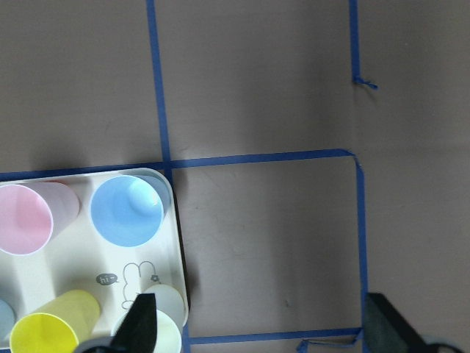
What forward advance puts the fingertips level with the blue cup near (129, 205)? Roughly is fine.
Roughly 24 cm.

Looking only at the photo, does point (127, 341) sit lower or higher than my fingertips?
Lower.

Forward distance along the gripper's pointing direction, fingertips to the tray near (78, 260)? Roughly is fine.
Roughly 27 cm.

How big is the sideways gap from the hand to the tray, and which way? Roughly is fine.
Left by 21 cm.

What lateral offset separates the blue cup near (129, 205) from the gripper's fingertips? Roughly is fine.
Left by 14 cm.

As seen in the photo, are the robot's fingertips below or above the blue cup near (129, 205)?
Below.

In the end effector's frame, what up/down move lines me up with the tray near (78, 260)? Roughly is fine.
Down by 8 cm.

